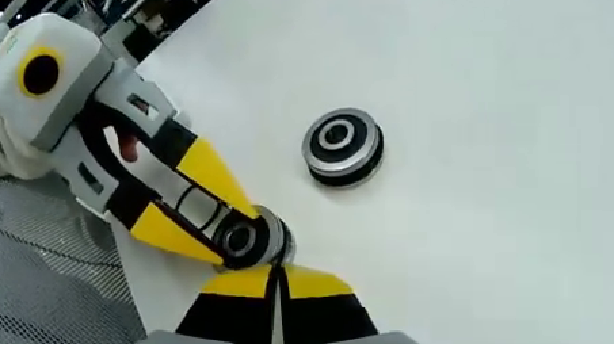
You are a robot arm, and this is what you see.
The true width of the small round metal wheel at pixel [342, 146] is 42 mm.
